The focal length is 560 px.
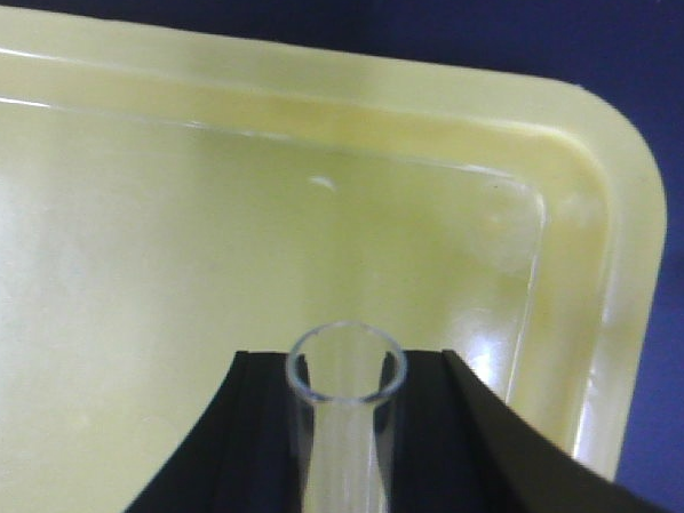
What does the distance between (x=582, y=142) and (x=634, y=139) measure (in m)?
0.013

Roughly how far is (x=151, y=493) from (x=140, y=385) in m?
0.142

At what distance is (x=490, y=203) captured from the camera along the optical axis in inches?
7.05

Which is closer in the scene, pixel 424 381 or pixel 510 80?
pixel 424 381

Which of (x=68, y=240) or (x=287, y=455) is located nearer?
(x=287, y=455)

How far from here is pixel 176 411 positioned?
20.3cm

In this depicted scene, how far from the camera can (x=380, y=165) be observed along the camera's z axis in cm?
18.1

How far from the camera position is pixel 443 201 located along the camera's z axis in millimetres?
181

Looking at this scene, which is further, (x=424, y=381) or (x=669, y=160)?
(x=669, y=160)

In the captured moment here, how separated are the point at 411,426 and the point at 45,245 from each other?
0.165 m

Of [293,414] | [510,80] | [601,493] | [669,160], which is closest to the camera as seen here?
[601,493]

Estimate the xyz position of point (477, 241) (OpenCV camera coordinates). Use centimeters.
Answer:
(4.4, -0.5, 18.2)

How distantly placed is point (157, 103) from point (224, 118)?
2.2 centimetres

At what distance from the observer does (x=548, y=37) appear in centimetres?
17.2

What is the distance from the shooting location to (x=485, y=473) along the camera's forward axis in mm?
80

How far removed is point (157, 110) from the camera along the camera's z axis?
7.32 inches

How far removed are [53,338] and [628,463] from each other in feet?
0.658

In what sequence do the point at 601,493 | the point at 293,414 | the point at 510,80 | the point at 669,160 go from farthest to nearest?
the point at 669,160 → the point at 510,80 → the point at 293,414 → the point at 601,493

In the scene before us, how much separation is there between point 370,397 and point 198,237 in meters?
0.116

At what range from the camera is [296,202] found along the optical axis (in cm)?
18.9

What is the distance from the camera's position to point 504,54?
0.572ft

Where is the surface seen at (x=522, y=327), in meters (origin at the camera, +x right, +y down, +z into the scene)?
(0.058, 0.023, 0.182)

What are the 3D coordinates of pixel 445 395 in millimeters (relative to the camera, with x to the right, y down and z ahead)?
(18, 24, 100)
